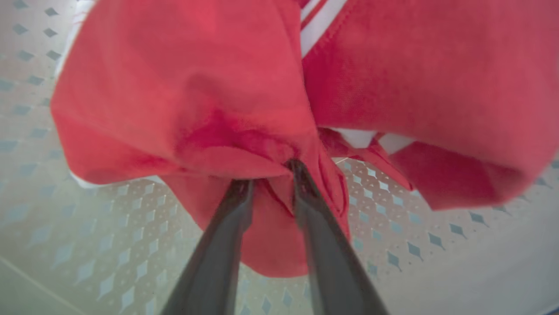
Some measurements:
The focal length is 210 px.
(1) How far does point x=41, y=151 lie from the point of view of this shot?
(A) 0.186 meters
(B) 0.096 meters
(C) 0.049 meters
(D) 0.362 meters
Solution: B
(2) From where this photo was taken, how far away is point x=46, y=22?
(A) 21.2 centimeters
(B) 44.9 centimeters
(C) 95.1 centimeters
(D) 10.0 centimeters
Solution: D
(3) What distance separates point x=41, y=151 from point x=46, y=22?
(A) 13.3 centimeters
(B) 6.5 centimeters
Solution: B
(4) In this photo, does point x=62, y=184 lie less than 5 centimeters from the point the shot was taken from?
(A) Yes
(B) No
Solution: B
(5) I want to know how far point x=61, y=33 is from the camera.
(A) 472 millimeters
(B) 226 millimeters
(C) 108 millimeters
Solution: C
